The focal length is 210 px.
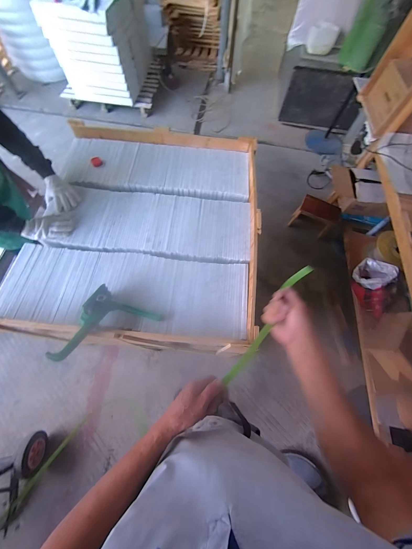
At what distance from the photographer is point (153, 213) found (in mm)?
965

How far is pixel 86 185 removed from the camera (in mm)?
1024

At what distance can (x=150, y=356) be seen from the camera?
1.419 m

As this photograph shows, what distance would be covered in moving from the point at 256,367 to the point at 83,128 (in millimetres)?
1761

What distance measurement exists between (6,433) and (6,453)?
0.105m

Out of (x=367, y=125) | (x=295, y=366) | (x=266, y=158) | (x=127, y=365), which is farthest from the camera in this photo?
(x=266, y=158)

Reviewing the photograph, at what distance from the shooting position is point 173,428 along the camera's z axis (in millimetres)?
363

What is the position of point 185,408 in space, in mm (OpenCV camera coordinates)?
(-36, 241, 374)

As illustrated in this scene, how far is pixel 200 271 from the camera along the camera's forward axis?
0.853 meters

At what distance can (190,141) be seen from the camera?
115.0 cm

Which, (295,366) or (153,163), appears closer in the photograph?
(295,366)

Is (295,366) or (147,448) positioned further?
(295,366)

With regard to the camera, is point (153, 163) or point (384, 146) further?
point (384, 146)

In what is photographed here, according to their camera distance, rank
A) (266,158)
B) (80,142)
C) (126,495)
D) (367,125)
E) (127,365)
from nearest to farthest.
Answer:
(126,495), (80,142), (127,365), (367,125), (266,158)

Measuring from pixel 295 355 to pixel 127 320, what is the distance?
57.1 centimetres

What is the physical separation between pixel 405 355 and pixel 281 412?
30.30 inches

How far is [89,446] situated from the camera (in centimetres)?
125.9

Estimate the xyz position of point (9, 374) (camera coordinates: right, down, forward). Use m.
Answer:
(-1.299, 0.665, 1.373)

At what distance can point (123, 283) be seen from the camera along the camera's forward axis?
820 millimetres

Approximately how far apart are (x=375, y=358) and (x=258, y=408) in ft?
2.610

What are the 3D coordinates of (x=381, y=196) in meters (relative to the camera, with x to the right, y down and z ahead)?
(1.214, -0.543, 1.437)

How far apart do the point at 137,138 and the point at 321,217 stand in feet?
4.974

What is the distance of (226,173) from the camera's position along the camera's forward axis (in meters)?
1.086
